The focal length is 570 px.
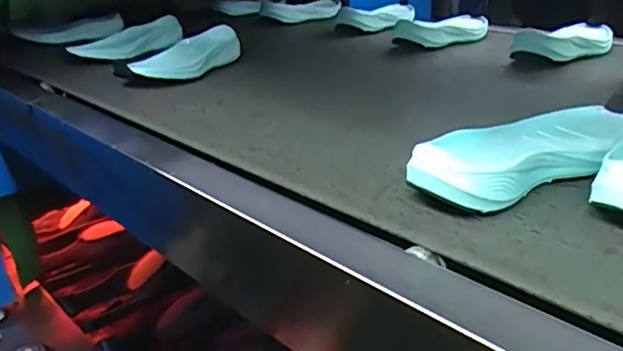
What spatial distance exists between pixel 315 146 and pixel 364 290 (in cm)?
19.1

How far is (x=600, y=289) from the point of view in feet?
0.996

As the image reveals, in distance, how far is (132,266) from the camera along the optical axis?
1.209 meters

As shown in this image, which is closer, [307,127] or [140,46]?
[307,127]

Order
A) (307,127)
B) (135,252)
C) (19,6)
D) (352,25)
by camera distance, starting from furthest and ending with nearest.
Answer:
(135,252), (352,25), (19,6), (307,127)

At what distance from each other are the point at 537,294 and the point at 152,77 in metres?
0.612

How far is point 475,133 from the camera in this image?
471 mm

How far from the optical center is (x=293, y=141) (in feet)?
1.774

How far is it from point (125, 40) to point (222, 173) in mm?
607

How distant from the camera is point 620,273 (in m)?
0.319

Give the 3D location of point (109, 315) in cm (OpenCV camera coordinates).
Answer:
(-42.0, 29.2, 119.1)

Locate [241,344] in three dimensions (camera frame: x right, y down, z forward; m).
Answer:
(-0.107, 0.259, 0.866)

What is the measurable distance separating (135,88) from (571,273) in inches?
24.24

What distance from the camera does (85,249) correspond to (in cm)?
132.3

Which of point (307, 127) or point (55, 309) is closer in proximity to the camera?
point (307, 127)

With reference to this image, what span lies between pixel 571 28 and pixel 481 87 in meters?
0.295

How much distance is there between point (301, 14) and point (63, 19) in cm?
47.9

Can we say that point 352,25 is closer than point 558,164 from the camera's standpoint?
No

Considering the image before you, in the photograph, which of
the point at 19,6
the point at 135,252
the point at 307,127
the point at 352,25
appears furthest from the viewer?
the point at 135,252

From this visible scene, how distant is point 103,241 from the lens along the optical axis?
52.09 inches

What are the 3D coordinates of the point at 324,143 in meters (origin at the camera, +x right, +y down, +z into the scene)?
(0.013, -0.030, 0.542)

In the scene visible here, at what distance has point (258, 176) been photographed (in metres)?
0.481

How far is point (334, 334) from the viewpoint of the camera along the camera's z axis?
0.659 meters
